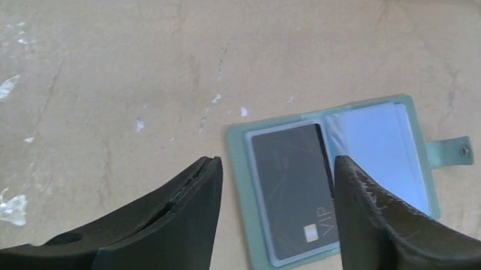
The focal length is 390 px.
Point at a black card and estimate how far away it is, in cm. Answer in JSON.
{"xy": [289, 152], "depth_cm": 27.9}
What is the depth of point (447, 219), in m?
0.320
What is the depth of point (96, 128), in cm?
25.0
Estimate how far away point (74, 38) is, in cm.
25.7
